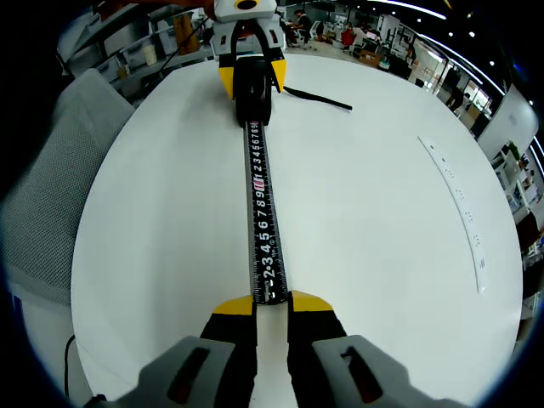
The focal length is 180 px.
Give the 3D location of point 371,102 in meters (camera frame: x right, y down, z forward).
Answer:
(0.189, -0.211, 0.270)

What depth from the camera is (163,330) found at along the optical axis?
0.337 ft

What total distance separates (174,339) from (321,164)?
0.218 metres

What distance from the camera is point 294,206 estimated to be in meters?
0.158

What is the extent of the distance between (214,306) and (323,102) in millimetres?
308

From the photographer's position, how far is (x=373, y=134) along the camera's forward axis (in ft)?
0.709

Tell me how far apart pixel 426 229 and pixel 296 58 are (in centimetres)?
54.3

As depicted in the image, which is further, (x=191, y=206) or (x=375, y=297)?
(x=191, y=206)

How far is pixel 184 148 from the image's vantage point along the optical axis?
193 mm

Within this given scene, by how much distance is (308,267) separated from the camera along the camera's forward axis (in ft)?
0.440

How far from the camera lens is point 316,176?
175mm

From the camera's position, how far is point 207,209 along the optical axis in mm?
155

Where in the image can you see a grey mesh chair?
(59,195)

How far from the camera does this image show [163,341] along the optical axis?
0.098 metres

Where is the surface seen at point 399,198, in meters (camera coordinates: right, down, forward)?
(0.139, -0.013, 0.167)

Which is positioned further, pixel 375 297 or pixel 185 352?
pixel 375 297

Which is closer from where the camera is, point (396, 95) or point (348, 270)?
point (348, 270)
